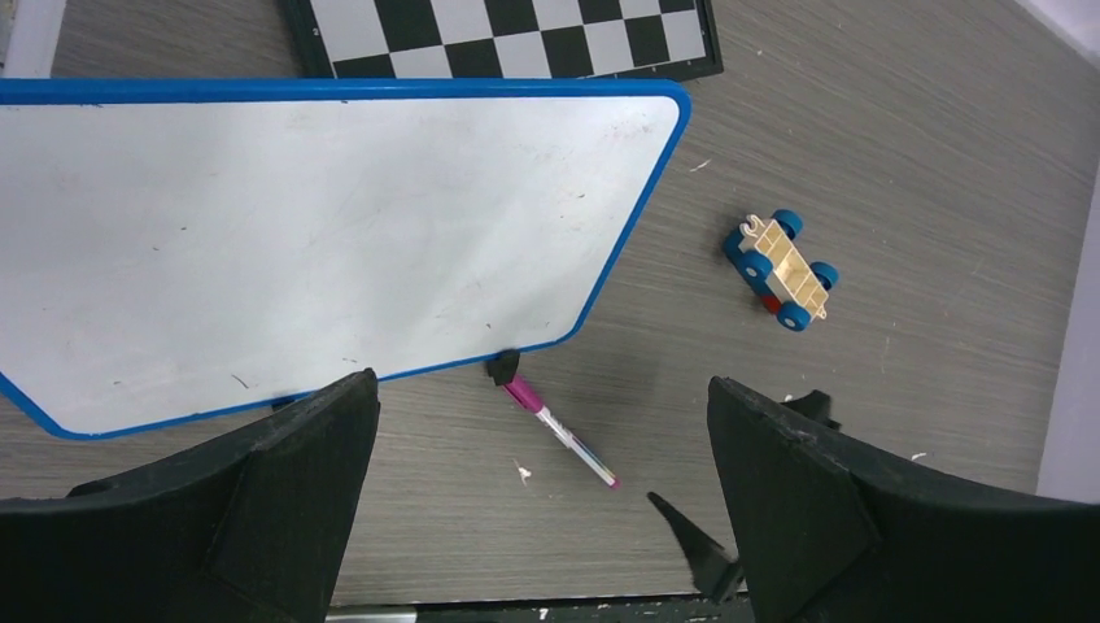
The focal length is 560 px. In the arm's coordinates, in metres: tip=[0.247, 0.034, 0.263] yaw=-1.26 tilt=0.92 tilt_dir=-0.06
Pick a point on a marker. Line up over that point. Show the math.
Marker: pixel (516, 388)
Going straight down, the gripper lands at: (402, 336)
Gap right in the image ≈ 0.093 m
Gap up in the image ≈ -0.045 m
Image right, in the arm's axes = (cos(yaw), sin(yaw)) = (cos(-1.26), sin(-1.26)) = (0.306, -0.952)
Image up, in the arm's axes = (-sin(yaw), cos(yaw)) = (0.952, 0.306)
Move = gap right × image right + gap up × image up = 0.093 × (0.306, -0.952) + (-0.045) × (0.952, 0.306) = (-0.014, -0.102) m
Target = tip + move = (0.247, 0.034) + (-0.014, -0.102) = (0.233, -0.068) m
Length of the move = √((-0.014)² + (-0.102)²) = 0.103 m
Lined up to begin with (within 0.02 m)? 0.103 ≥ 0.02, so no
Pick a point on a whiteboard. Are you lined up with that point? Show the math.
Whiteboard: pixel (273, 234)
Going straight down, the gripper lands at: (402, 336)
Gap right in the image ≈ -0.065 m
Gap up in the image ≈ 0.047 m
Image right, in the arm's axes = (cos(yaw), sin(yaw)) = (cos(-1.26), sin(-1.26)) = (0.306, -0.952)
Image up, in the arm's axes = (-sin(yaw), cos(yaw)) = (0.952, 0.306)
Move = gap right × image right + gap up × image up = -0.065 × (0.306, -0.952) + 0.047 × (0.952, 0.306) = (0.025, 0.076) m
Target = tip + move = (0.247, 0.034) + (0.025, 0.076) = (0.272, 0.110) m
Length of the move = √(0.025² + 0.076²) = 0.080 m
Lined up (within 0.02 m)? 0.080 ≥ 0.02, so no
